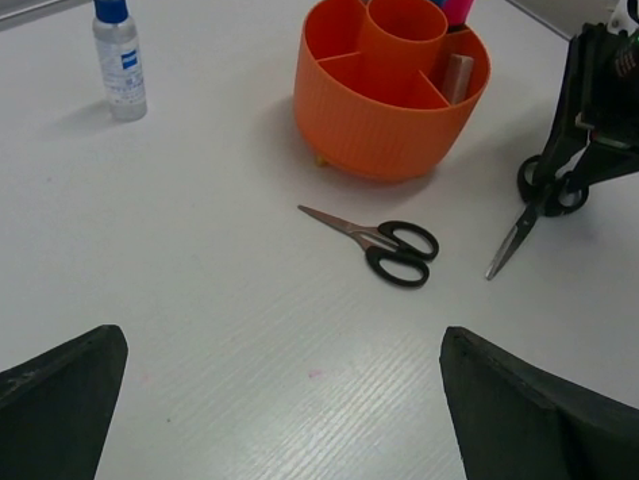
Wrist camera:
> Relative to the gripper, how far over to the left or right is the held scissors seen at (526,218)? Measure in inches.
7.8 right
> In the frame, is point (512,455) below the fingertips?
yes
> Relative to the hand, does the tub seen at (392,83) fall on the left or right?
right
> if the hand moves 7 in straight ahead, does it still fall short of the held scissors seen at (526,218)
yes
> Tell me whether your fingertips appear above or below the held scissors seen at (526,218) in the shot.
below
